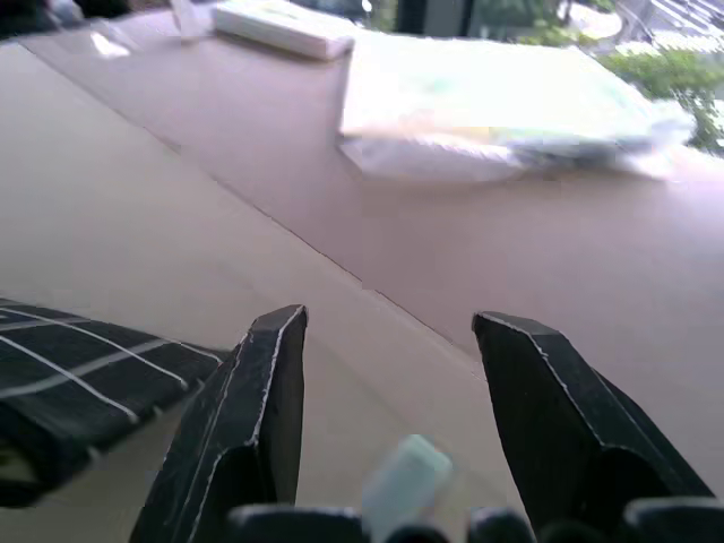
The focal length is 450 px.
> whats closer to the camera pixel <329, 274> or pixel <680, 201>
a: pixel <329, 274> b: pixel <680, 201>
a: pixel <329, 274>
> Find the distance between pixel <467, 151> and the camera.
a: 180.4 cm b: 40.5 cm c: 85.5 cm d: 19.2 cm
b: 40.5 cm
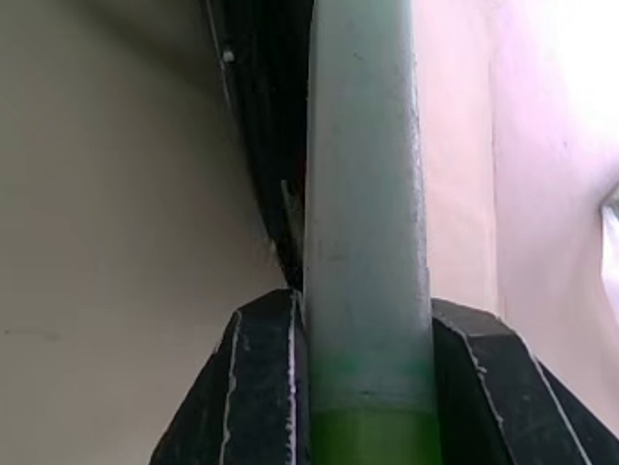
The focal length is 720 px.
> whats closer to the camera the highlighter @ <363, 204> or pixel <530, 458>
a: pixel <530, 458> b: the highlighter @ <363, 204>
a: pixel <530, 458>
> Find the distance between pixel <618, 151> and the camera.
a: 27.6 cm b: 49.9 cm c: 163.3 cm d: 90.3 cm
b: 49.9 cm
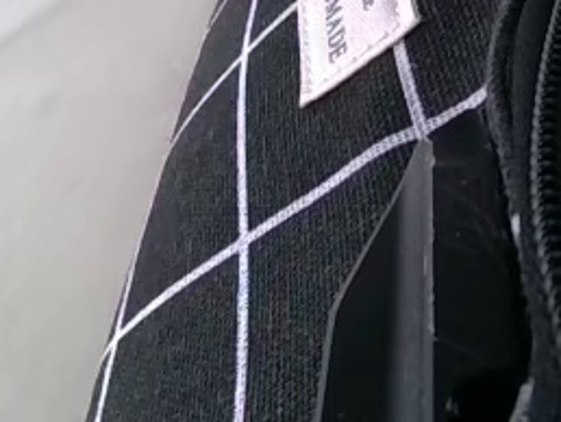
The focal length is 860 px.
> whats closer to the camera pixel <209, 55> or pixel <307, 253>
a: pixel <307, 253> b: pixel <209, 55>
a: pixel <307, 253>
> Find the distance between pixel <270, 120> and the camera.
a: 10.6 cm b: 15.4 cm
b: 15.4 cm
